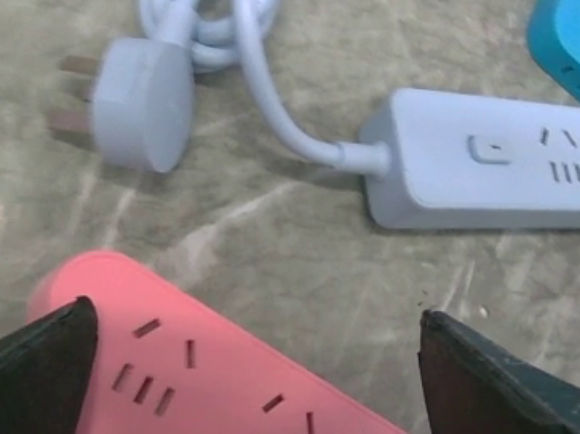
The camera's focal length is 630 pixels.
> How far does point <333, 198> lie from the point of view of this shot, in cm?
Approximately 22.7 centimeters.
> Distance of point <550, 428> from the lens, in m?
Approximately 0.078 meters.
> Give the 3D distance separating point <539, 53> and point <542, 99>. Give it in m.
Approximately 0.020 meters.
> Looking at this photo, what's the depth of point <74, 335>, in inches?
Approximately 5.3 inches.
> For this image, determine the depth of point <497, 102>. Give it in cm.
Approximately 22.8 centimeters.
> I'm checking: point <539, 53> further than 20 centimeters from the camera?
Yes.
